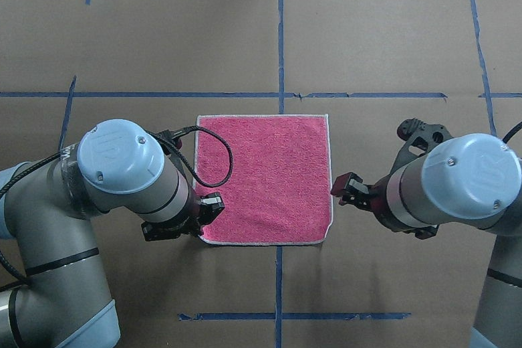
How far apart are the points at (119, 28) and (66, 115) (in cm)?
20.8
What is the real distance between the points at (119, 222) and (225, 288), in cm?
21.8
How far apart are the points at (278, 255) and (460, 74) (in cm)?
49.9
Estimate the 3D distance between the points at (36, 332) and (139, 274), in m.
0.303
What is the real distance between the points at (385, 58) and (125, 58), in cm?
51.5
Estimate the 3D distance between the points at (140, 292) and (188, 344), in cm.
11.6
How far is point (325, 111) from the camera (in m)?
0.888
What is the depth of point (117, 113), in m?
0.886
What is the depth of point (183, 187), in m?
0.585
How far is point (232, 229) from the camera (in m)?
0.801
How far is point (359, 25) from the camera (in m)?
0.951
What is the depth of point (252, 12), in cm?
96.8
